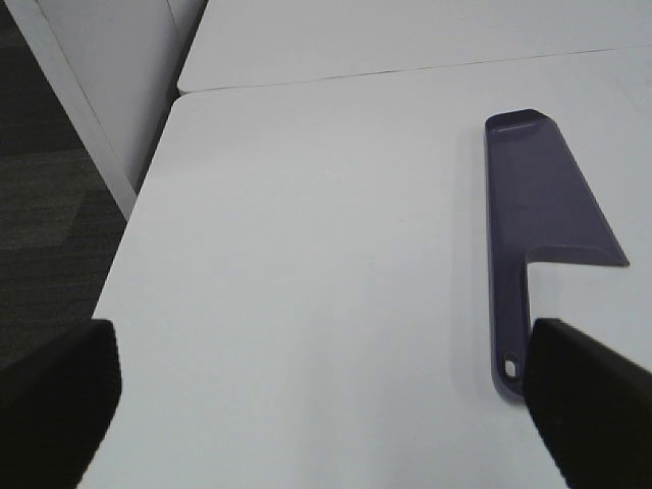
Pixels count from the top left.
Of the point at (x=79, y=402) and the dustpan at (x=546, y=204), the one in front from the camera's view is the point at (x=79, y=402).
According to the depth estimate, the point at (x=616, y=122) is 559 mm from the camera.
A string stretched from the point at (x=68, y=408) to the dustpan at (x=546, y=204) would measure 477 mm.
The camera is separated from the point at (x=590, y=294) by 422 mm.
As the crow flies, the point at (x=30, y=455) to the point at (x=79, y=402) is 16 mm.
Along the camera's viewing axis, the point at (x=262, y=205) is 533 mm out.
